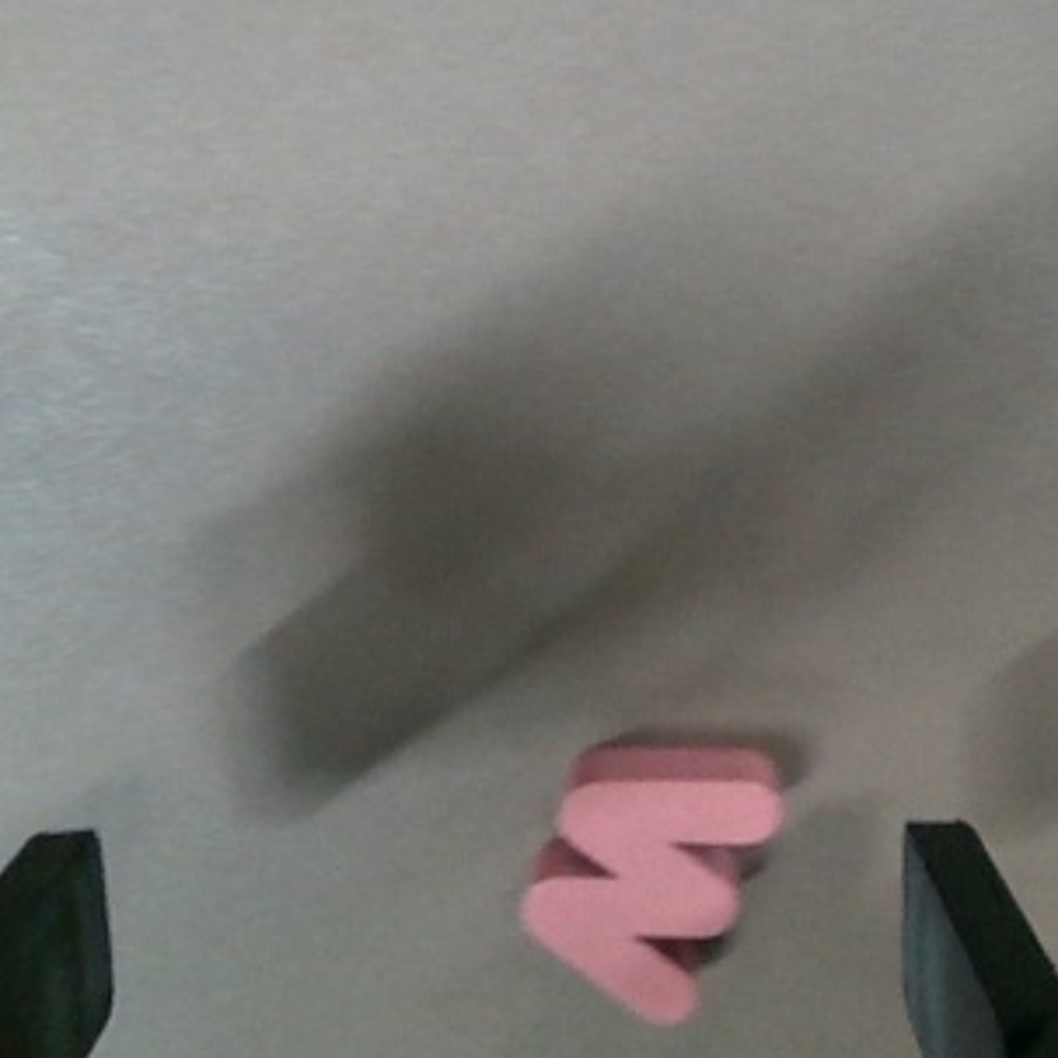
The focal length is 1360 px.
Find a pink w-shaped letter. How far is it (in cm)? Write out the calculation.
Location: (633, 888)
Opposite edges: (592, 978), (701, 747)
Size in pixels = √((701 - 592)² + (978 - 747)²) = 255 px
Physical size ≈ 3.2 cm
Depth = focal length × physical size / size in pixels = 1360 × 3.2 / 255 = 17.1 cm
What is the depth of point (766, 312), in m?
0.149
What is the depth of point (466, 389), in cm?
15.4
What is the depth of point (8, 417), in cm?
15.8
